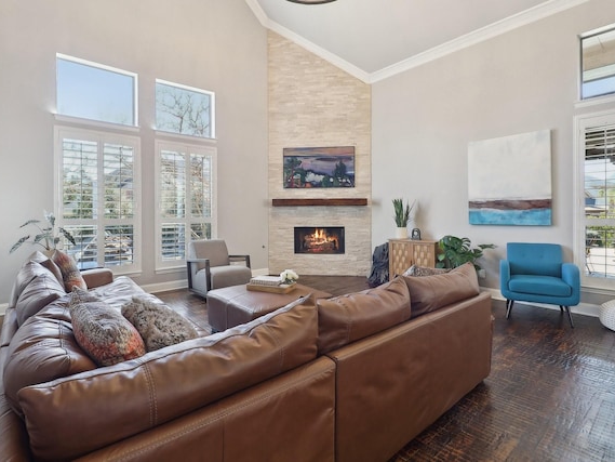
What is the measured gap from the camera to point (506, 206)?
16.0 ft

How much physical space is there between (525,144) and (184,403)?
526cm

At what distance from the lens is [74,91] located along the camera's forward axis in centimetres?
469

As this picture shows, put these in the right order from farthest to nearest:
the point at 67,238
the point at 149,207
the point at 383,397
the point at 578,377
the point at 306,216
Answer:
1. the point at 306,216
2. the point at 149,207
3. the point at 67,238
4. the point at 578,377
5. the point at 383,397

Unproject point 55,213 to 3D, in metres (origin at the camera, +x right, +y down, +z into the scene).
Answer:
(-3.46, -0.24, 4.49)

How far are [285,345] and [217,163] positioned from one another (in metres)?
5.36

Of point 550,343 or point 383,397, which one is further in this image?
point 550,343

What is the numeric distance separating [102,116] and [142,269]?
2.40 meters

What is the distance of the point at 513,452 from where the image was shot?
182cm

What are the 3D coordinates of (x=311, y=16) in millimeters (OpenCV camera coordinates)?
(67, -3814, 5983)

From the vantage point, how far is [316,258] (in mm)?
6940

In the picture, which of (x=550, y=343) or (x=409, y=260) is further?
(x=409, y=260)

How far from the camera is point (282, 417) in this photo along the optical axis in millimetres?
1152

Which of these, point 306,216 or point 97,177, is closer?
point 97,177

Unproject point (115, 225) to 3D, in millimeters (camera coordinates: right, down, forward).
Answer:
(-2927, -82, 4989)

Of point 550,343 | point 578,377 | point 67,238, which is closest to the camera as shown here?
point 578,377

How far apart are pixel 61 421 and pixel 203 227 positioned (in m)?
5.39

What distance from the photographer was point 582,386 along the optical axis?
98.6 inches

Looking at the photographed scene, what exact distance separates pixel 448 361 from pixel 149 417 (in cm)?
169

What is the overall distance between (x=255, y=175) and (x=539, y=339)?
515 centimetres

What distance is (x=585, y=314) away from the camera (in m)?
4.25

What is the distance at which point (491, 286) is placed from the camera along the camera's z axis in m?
5.14

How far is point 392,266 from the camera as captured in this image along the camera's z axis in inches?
233
